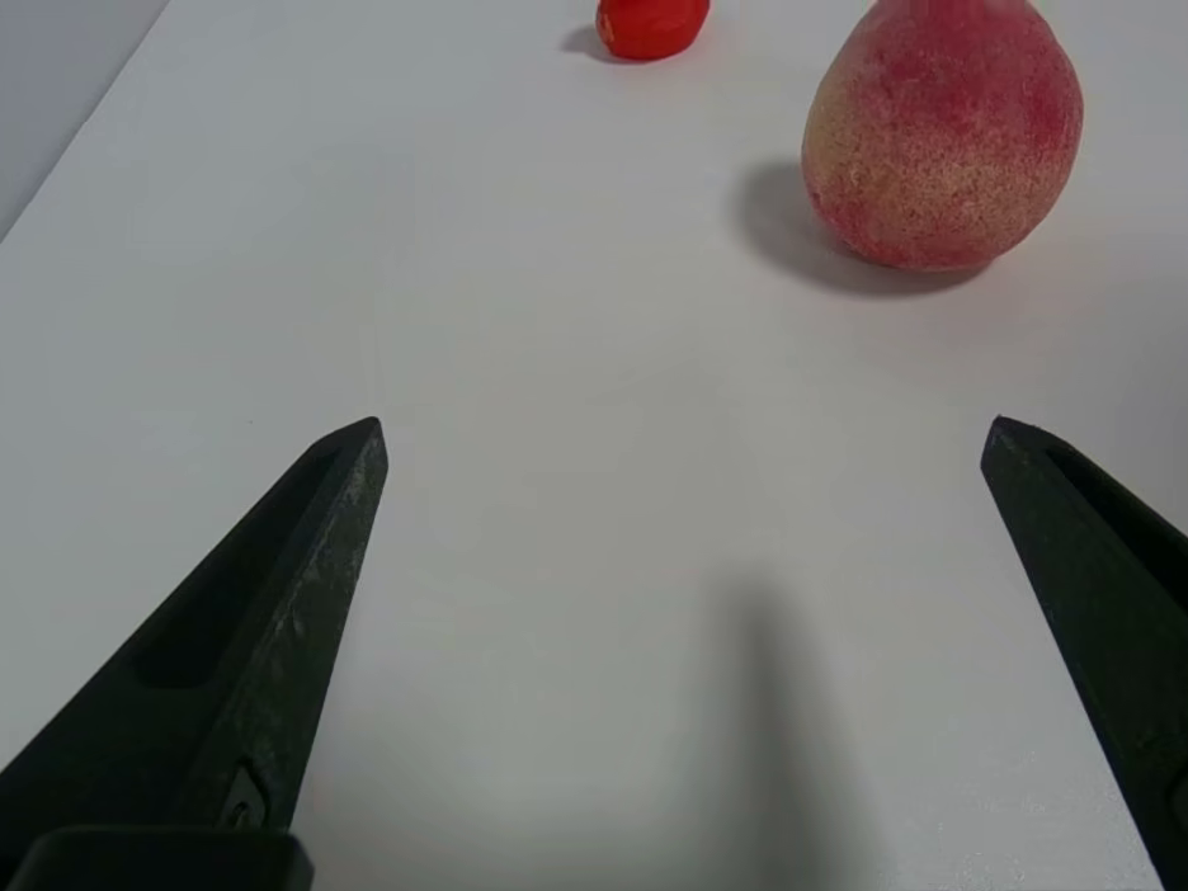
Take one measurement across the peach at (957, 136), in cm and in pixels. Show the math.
Physical size ≈ 7.3 cm
Edge pixels: (804, 136), (1080, 136)
Size in pixels = 1080 − 804 = 276 px
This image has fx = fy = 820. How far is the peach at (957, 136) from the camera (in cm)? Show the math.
Distance = focal length × physical size / size in pixels = 820 × 7.3 / 276 = 21.7 cm
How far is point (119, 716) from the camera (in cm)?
6.9
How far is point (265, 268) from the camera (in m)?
0.298
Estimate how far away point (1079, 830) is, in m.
0.157
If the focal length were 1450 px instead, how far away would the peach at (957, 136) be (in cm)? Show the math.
Distance = focal length × physical size / size in pixels = 1450 × 7.3 / 276 = 38.4 cm
